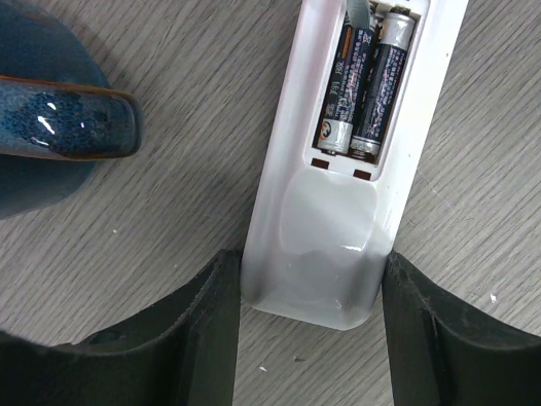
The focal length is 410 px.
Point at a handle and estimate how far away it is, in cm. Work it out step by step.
Pixel: (58, 121)
Edges: (62, 159), (69, 84)
Size in pixels = √((69 - 62)² + (159 - 84)²) = 75 px
Real size ≈ 1.4 cm
Distance = focal length · real size / size in pixels = 410 · 1.4 / 75 = 7.7 cm
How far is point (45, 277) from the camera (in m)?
0.153
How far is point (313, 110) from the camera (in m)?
0.125
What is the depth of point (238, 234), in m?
0.150
